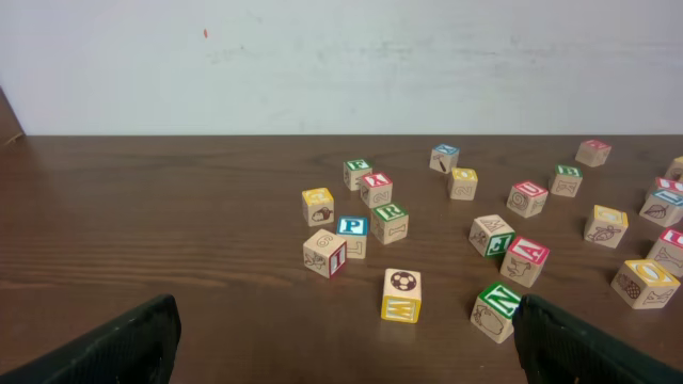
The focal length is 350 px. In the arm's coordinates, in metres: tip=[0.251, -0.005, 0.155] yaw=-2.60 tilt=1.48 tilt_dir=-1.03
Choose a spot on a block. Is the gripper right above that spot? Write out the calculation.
Block: at (646, 286)
Spot straight below the gripper: below the image
Offset right in the image ≈ 0.256 m
Offset up in the image ≈ 0.140 m
Image right, in the arm's axes = (cos(yaw), sin(yaw)) = (cos(-2.60), sin(-2.60)) = (-0.857, -0.516)
Image up, in the arm's axes = (-sin(yaw), cos(yaw)) = (0.516, -0.857)
Move = offset right × image right + offset up × image up = 0.256 × (-0.857, -0.516) + 0.140 × (0.516, -0.857) = (-0.147, -0.252) m
New position = tip + move = (0.251, -0.005) + (-0.147, -0.252) = (0.104, -0.257) m
Distance to move = √((-0.147)² + (-0.252)²) = 0.292 m
Lined up (within 0.02 m)? 0.292 ≥ 0.02, so no
